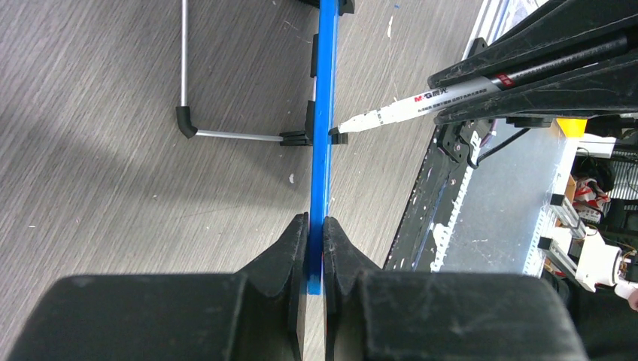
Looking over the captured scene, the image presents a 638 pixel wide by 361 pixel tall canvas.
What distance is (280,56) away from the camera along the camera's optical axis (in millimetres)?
319

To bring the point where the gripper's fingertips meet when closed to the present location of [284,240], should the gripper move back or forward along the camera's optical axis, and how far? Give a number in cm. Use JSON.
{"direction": "back", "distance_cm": 4.0}

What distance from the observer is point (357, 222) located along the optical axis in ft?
1.333

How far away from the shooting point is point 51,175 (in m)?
0.223

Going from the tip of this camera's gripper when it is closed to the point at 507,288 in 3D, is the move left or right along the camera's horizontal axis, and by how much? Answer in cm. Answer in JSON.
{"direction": "right", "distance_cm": 2.2}

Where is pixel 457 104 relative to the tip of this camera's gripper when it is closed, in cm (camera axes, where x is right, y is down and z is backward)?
(6.6, -5.4, 0.2)

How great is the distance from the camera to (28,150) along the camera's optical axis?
0.706ft

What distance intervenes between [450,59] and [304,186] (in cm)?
31.9

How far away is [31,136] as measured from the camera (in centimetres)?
21.5

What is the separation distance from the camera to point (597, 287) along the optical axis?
981 mm

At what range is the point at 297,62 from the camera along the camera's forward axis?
331mm

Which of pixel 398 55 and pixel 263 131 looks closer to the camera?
pixel 263 131

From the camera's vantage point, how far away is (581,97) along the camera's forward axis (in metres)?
0.113

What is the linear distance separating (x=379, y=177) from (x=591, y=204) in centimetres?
363.0

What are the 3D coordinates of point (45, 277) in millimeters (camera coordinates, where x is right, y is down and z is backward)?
(-193, 67, -227)

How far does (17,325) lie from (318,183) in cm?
24.5

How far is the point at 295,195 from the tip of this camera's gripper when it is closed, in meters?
0.198

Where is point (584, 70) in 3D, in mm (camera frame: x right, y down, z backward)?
(92, -39, -111)

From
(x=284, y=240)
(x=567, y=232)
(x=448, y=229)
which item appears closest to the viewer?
(x=284, y=240)

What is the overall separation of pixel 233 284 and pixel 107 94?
0.263 m

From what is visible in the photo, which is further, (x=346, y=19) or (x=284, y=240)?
(x=346, y=19)

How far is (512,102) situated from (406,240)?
0.361 meters

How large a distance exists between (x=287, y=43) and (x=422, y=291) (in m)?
0.327

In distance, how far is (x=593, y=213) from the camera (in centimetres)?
291.6

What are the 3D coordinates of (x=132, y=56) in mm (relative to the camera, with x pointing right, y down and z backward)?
(-142, -96, -245)

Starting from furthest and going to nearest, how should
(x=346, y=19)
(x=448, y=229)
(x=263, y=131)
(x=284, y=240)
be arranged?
(x=448, y=229), (x=346, y=19), (x=263, y=131), (x=284, y=240)

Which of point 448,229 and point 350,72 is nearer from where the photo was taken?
point 350,72
